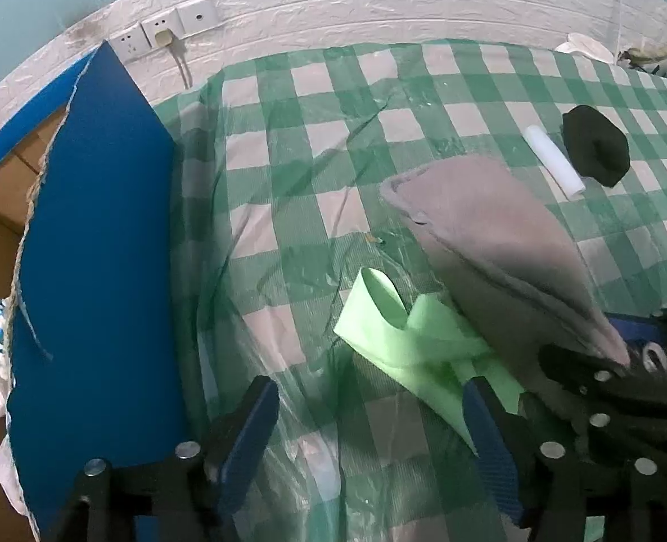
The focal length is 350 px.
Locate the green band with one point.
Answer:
(415, 338)

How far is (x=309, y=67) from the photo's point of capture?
25.8 centimetres

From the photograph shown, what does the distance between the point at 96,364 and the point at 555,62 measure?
0.43 m

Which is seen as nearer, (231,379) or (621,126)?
(231,379)

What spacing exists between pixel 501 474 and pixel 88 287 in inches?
6.09

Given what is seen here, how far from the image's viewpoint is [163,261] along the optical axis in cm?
19.1

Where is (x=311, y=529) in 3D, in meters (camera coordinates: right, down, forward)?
(-0.014, 0.123, 0.131)

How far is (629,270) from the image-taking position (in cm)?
18.8

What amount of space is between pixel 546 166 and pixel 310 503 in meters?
0.28

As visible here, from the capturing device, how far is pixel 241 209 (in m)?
0.20

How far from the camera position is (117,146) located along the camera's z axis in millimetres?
156

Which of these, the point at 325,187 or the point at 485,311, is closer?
the point at 485,311

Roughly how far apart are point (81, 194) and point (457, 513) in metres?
0.23

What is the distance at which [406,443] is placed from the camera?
0.15 metres

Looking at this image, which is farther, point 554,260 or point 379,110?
point 379,110

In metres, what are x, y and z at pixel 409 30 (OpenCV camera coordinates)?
(0.154, -0.545, 0.624)

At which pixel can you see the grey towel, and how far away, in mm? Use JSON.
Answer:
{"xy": [494, 244], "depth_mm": 154}

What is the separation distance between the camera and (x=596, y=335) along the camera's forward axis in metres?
0.12

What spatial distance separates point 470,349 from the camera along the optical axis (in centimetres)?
15.5
